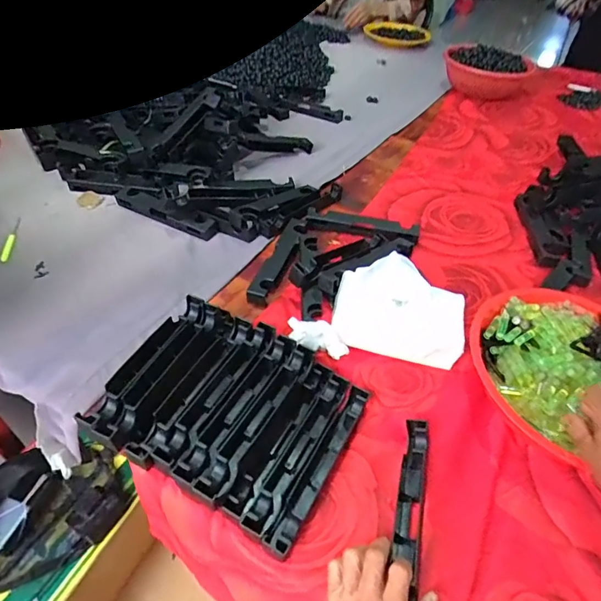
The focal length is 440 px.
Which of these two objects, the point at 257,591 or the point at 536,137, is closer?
the point at 257,591

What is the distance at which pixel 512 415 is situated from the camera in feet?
1.473

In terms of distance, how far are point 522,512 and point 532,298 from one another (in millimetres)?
283

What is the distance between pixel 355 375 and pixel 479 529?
8.18 inches

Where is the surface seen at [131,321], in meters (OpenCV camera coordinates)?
(-0.227, 0.028, 0.587)

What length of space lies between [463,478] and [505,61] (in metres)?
1.292

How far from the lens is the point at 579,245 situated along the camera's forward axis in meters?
0.777

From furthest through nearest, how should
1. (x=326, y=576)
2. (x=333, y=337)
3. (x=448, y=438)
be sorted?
(x=333, y=337) → (x=448, y=438) → (x=326, y=576)

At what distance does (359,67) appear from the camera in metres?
1.452

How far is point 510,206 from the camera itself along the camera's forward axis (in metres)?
0.857

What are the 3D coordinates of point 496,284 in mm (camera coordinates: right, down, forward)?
(318, -26, 708)

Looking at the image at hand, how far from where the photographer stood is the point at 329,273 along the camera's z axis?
24.51 inches

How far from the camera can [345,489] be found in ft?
1.496

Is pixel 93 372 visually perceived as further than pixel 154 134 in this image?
No

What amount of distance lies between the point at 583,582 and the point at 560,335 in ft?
0.880

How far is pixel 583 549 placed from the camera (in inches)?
17.24

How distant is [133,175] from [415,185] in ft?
1.819

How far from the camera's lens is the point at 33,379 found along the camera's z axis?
1.712 ft

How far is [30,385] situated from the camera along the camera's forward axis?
52.2 centimetres

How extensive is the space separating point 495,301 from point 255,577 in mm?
435

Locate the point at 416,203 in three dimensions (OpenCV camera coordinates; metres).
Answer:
(0.223, -0.187, 0.843)

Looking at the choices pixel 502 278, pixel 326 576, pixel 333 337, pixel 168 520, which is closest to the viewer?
pixel 326 576

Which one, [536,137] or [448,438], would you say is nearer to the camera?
[448,438]
